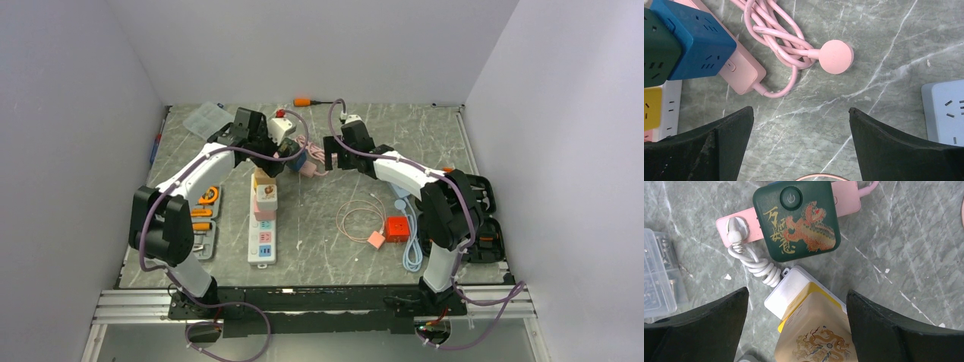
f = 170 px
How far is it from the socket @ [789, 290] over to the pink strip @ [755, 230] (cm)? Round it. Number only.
10
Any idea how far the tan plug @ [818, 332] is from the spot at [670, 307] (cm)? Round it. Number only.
26
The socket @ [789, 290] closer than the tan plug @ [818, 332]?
no
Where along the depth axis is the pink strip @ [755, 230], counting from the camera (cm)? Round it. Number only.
24
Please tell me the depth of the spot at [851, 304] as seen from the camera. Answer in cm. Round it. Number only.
13
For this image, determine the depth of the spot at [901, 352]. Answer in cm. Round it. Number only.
6
